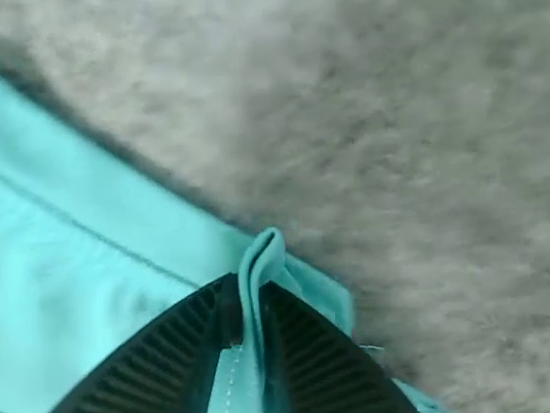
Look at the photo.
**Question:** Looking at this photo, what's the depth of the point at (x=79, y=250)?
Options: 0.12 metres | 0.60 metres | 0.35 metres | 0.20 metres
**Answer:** 0.12 metres

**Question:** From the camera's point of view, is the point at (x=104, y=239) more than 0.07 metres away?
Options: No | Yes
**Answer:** Yes

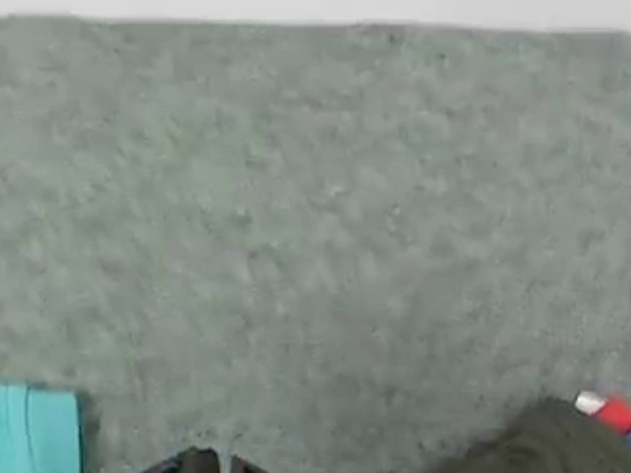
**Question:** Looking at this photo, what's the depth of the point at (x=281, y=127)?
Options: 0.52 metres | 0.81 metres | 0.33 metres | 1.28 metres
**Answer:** 0.52 metres

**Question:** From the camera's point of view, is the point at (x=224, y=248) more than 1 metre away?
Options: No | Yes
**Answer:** No

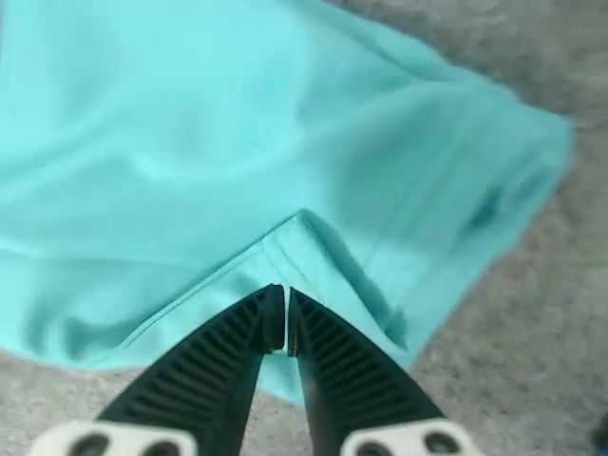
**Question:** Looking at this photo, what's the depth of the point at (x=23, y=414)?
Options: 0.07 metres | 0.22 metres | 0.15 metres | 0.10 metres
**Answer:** 0.22 metres

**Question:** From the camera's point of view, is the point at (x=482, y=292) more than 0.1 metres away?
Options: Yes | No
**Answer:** Yes

